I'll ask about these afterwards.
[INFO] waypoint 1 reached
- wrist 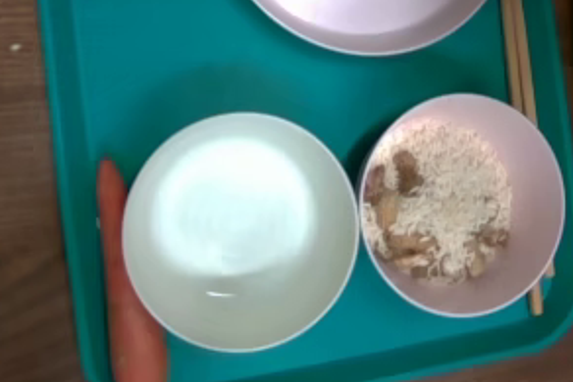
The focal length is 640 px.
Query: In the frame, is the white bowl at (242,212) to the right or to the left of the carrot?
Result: right
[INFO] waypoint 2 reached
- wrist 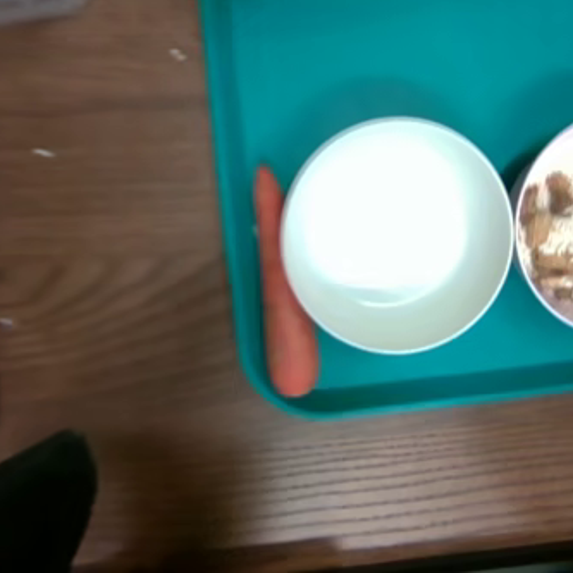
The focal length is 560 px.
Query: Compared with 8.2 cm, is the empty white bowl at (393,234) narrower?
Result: no
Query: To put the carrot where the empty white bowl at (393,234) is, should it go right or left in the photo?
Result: right
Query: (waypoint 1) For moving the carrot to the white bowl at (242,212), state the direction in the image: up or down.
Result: up
